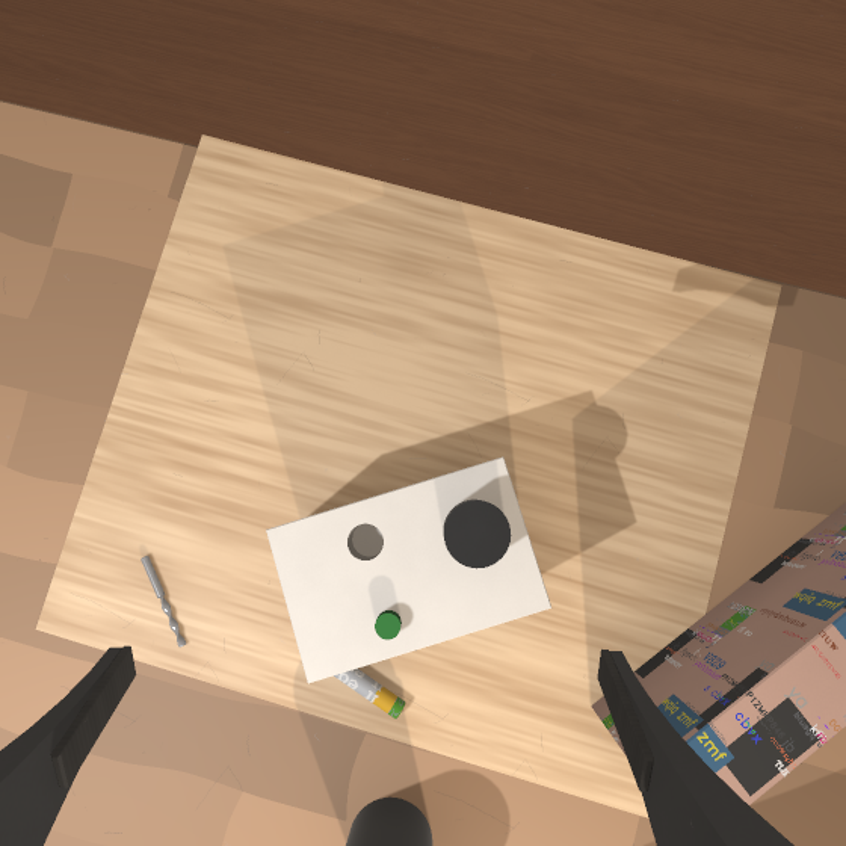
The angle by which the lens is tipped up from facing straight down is 6 deg.
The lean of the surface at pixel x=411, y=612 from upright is 90 deg.
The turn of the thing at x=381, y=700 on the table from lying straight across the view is 33 deg.
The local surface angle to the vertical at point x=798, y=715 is 90 deg.
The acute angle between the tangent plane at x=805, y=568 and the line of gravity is 0 deg.
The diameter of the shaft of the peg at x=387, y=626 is 1.2 cm.
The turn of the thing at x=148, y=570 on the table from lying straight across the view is 64 deg.
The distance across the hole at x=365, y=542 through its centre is 1.7 cm.
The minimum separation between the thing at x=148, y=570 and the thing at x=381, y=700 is 8.7 cm.
